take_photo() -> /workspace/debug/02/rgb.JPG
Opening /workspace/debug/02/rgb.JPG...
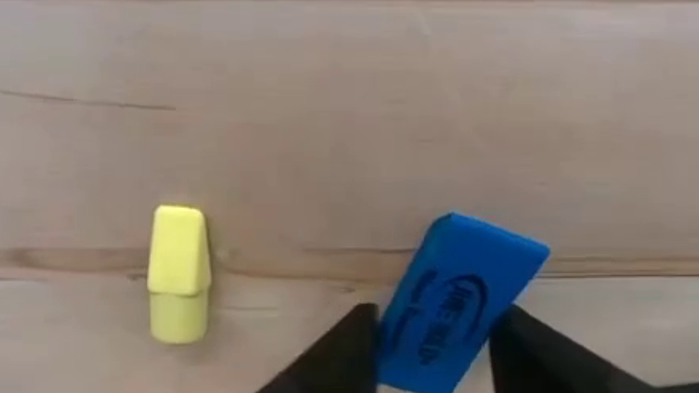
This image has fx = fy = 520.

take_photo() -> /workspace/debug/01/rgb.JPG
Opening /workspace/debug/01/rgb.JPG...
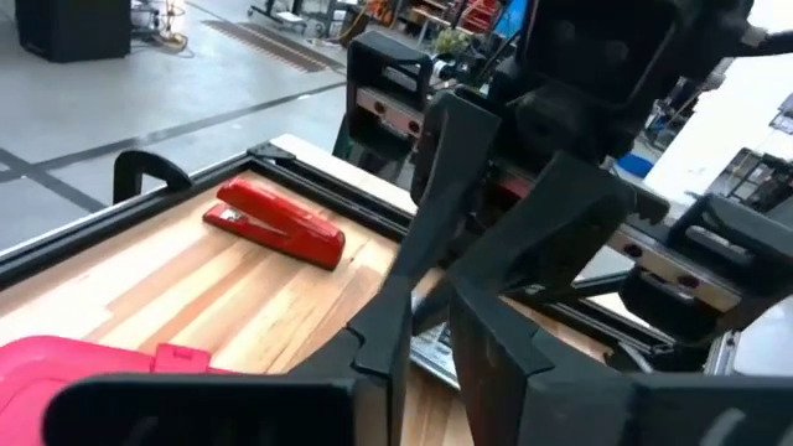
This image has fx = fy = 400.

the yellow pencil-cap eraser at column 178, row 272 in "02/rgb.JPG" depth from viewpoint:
97 mm
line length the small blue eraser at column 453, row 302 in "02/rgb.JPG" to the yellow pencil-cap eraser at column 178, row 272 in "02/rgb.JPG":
52 mm
